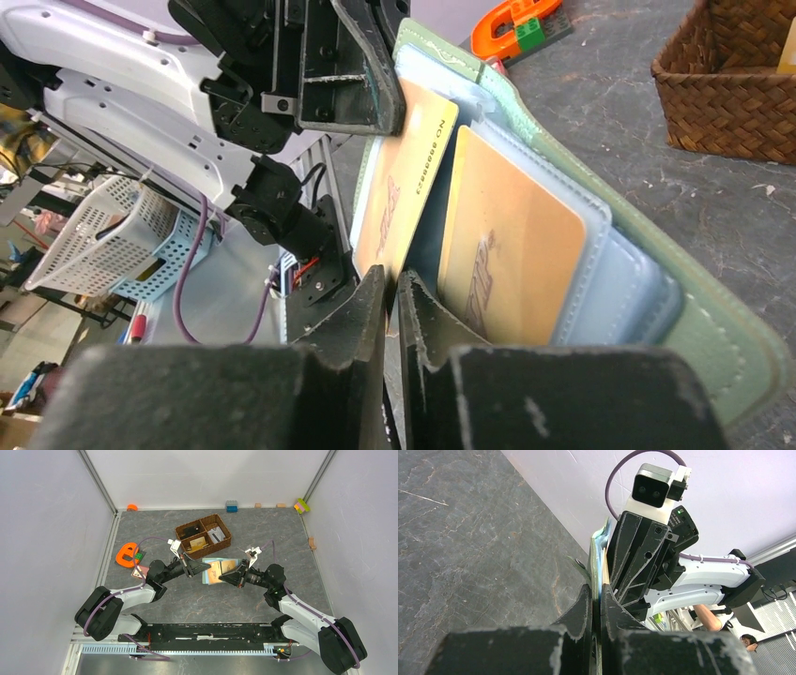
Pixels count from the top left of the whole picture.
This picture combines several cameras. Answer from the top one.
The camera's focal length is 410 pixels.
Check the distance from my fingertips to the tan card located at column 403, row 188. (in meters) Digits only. 0.031
